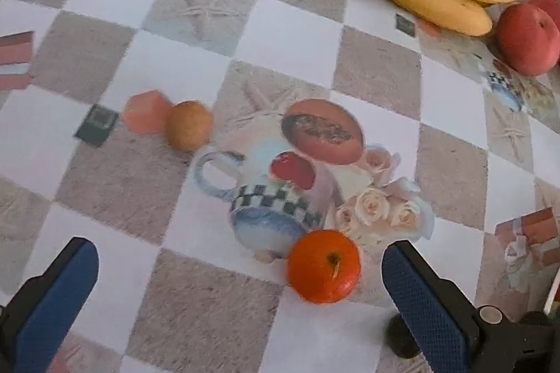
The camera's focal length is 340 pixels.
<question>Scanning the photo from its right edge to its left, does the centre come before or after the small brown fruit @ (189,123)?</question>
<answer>before</answer>
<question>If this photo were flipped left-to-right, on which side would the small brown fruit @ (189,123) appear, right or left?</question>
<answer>right</answer>
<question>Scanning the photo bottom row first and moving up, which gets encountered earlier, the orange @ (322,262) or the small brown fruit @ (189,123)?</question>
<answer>the orange</answer>
